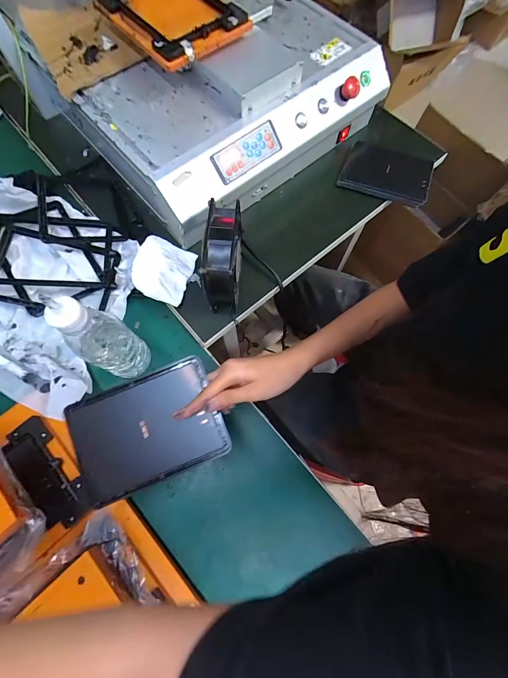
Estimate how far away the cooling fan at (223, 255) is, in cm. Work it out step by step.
Edges: (223, 205), (217, 311)
Real size ≈ 15.4 cm
Size in the image = √((223 − 217)² + (311 − 205)²) = 106 px
Focal length ≈ 300 px
Depth = focal length × real size ÷ size in the image = 300 × 15.4 ÷ 106 = 43.6 cm
